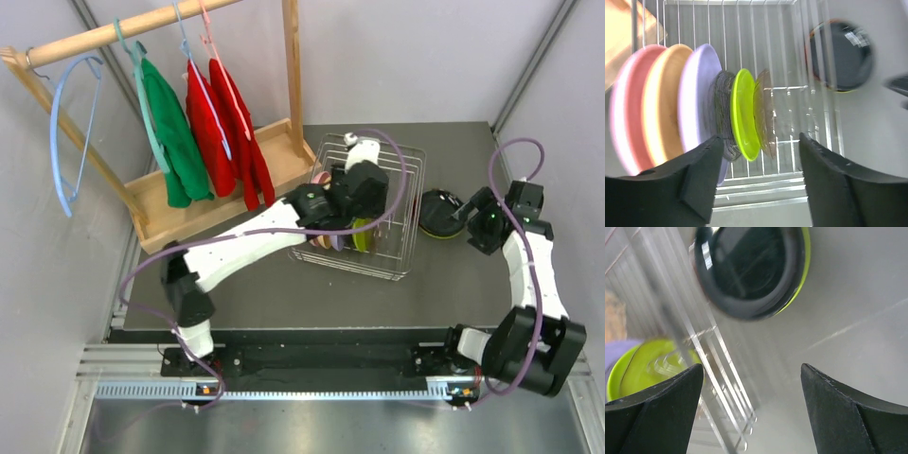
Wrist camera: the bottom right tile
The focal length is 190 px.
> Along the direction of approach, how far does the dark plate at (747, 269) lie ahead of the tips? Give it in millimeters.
About 141 mm.
